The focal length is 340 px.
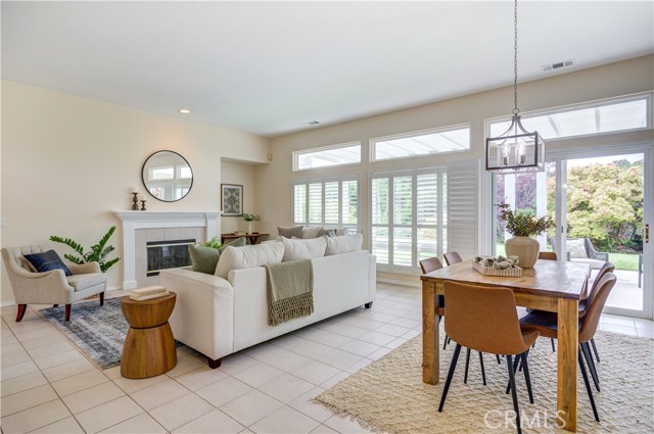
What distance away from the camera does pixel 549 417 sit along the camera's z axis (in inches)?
82.4

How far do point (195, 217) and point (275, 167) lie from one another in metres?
2.24

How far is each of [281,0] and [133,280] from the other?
16.1 feet

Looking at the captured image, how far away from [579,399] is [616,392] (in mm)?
312

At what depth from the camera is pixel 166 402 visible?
228cm

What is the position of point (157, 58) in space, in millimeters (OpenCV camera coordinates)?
(-1906, -1785, 3838)

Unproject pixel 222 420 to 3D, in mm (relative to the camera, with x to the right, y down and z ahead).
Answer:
(-642, 1247, 2088)

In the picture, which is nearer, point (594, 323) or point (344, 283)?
point (594, 323)

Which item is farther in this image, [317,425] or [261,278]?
[261,278]

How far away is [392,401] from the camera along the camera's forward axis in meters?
2.28

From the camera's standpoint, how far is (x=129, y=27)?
10.5ft

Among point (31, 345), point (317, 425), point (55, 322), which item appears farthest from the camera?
point (55, 322)

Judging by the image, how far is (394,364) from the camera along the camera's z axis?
283 cm

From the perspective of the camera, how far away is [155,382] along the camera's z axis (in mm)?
2555

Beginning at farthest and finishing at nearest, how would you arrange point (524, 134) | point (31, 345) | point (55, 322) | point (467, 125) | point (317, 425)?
point (467, 125)
point (55, 322)
point (31, 345)
point (524, 134)
point (317, 425)

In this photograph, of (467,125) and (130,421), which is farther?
(467,125)

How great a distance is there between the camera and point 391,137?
19.7 ft

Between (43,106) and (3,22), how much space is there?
1.97m

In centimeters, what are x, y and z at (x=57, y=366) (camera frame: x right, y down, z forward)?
(-223, 124, 282)

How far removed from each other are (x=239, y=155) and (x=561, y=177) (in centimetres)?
578

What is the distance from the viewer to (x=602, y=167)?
13.6 feet

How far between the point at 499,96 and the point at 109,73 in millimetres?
5173

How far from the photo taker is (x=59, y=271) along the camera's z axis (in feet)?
12.6
